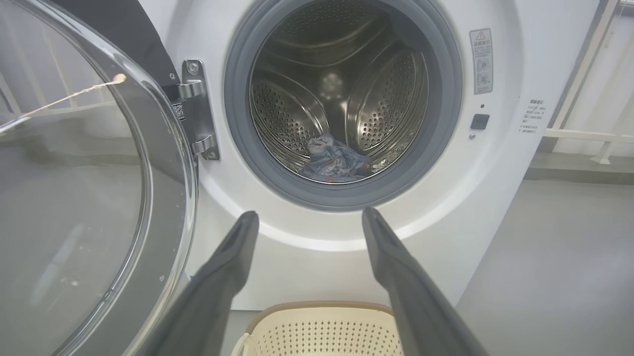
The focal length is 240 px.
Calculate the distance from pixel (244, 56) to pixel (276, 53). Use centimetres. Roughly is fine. About 37 centimeters
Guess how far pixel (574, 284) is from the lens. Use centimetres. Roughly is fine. About 67 centimeters
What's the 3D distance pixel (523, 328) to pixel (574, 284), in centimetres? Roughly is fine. About 29 centimeters
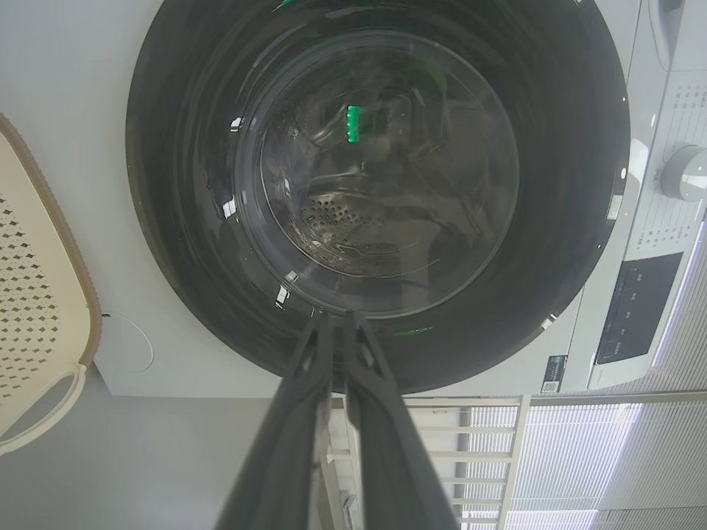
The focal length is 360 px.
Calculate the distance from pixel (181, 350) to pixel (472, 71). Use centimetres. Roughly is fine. About 49 centimeters
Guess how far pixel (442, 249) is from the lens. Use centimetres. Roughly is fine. About 40 centimeters
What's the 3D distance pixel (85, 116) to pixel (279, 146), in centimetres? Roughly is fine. About 21 centimeters
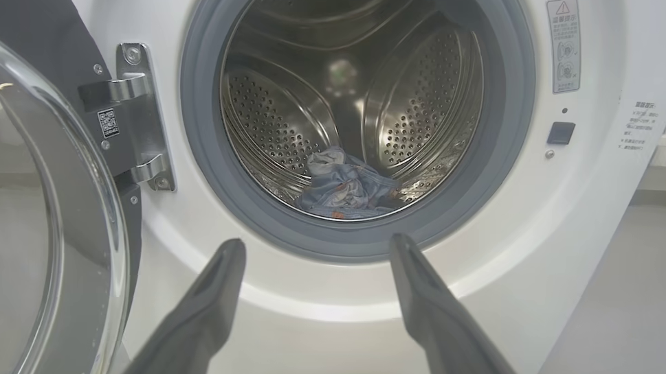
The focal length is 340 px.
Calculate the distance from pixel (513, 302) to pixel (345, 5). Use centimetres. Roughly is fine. About 55 centimeters
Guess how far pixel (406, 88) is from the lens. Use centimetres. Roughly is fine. About 67 centimeters
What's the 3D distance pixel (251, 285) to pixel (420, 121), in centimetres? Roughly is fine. About 47 centimeters
